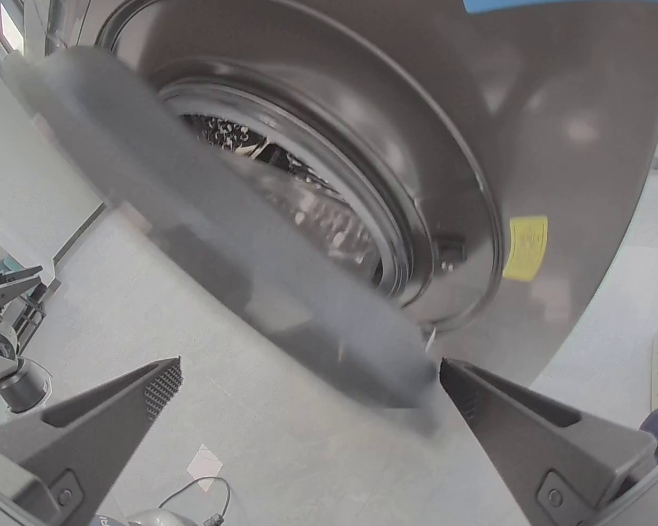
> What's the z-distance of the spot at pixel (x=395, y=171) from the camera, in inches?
Roughly 5.4 inches.
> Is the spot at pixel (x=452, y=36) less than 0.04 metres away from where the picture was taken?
no
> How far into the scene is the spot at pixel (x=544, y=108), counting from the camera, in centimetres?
Roughly 7.3 centimetres from the viewpoint.
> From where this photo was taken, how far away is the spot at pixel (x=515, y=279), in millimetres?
Approximately 155 millimetres.
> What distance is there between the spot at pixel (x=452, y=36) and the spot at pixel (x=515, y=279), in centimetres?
Best guess: 14.0 centimetres.
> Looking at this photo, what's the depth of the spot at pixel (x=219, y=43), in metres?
That's 0.107 metres.
